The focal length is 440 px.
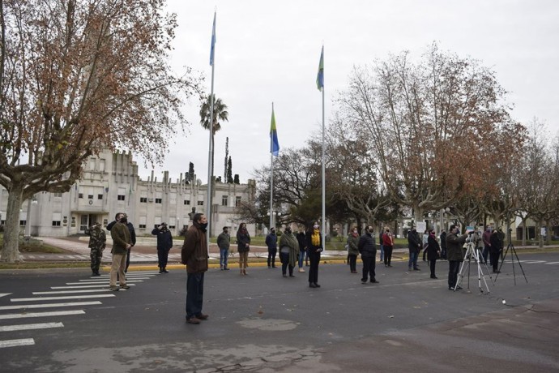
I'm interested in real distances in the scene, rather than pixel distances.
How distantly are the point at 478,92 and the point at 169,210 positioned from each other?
168 ft

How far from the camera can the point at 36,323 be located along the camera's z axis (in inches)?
292

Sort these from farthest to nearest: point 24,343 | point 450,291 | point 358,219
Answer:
1. point 358,219
2. point 450,291
3. point 24,343

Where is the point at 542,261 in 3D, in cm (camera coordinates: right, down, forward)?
(1530, 436, 2580)

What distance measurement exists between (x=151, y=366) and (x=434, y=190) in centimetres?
3359

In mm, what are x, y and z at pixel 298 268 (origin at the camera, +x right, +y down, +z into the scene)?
(811, 3501, 18875)

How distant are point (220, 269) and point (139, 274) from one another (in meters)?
3.48

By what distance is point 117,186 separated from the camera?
2608 inches

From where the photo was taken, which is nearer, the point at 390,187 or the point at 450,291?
the point at 450,291

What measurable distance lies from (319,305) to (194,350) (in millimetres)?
4376

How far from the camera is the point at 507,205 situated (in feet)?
149

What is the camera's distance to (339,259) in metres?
24.9

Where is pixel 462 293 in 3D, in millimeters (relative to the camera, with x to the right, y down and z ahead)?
(5154, 2992, 12453)

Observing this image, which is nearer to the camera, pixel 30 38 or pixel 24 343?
pixel 24 343

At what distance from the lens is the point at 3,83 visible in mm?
19344

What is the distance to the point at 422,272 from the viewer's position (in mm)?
18656

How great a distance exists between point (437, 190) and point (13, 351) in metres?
31.4

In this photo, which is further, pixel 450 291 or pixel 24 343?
pixel 450 291

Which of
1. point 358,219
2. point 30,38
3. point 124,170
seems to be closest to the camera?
point 30,38

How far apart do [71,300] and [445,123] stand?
2869cm

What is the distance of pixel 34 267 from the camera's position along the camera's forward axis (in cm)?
1598

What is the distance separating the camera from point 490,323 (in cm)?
848

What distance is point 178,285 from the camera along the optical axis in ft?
41.9
